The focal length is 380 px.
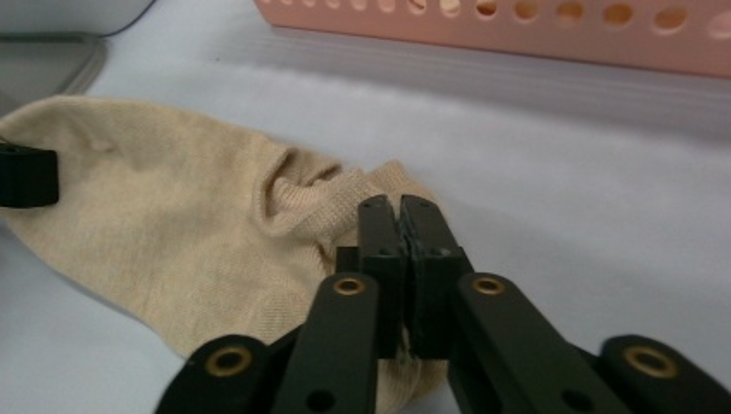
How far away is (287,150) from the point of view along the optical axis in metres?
0.139

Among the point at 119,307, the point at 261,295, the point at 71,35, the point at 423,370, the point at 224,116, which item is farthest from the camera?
the point at 71,35

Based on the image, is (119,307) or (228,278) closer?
(228,278)

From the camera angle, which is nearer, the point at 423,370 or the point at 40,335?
the point at 423,370

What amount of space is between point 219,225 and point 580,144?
0.133 meters

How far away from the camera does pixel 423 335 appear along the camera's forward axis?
2.99 inches

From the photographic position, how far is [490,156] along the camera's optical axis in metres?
0.139

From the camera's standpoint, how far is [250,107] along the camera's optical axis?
190 millimetres

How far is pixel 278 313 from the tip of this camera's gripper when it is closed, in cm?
4.1

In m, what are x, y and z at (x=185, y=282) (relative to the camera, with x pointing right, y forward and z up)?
(-0.061, 0.126, -0.025)

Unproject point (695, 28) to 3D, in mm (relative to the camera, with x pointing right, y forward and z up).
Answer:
(106, 120, 57)

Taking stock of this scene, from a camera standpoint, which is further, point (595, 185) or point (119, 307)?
point (119, 307)

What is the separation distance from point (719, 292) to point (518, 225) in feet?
0.175

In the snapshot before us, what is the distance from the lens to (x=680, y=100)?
0.428 ft

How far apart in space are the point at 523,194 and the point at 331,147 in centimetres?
7.9

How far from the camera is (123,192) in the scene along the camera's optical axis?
159 mm

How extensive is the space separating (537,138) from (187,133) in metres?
0.135

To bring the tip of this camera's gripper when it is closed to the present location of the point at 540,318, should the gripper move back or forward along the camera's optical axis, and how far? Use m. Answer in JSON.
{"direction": "back", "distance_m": 0.051}

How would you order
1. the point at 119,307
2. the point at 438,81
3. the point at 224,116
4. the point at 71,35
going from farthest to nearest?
the point at 71,35 > the point at 224,116 > the point at 438,81 > the point at 119,307

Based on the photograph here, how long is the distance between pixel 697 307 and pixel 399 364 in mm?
84

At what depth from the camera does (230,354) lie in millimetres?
57

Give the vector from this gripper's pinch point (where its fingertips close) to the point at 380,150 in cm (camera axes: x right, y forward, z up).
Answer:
(-0.2, 4.2, 2.9)

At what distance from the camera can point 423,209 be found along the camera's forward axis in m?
0.094

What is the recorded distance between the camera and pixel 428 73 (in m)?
0.169

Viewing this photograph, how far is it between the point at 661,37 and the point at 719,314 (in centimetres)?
9.1

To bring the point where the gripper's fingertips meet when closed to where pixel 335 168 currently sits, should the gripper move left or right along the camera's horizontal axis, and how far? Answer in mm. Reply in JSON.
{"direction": "left", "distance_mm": 20}

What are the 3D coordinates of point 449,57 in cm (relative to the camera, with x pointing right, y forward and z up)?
(3.9, 17.0, 6.8)
